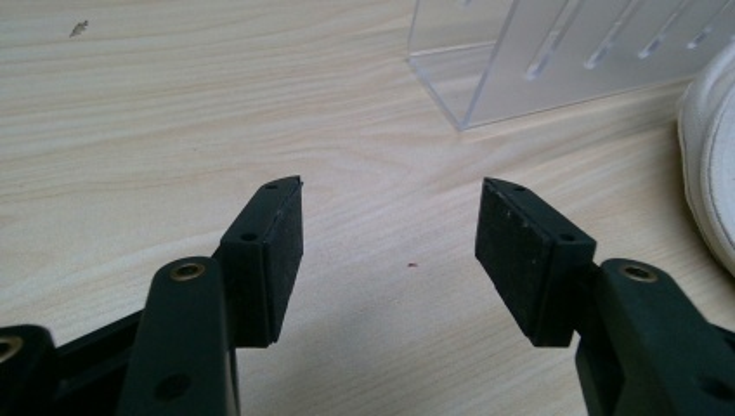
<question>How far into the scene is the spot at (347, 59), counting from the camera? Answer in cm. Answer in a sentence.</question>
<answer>Its depth is about 21.4 cm.</answer>
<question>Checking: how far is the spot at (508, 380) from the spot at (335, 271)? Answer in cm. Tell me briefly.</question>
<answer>approx 6.9 cm</answer>
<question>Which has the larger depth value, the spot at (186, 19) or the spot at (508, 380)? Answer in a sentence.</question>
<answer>That would be the spot at (186, 19).</answer>
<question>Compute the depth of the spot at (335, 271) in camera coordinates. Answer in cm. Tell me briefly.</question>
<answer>13.9 cm or so.</answer>
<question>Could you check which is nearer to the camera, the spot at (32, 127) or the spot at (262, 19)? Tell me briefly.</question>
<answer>Closer: the spot at (32, 127)</answer>
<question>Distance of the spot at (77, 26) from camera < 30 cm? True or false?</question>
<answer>true</answer>
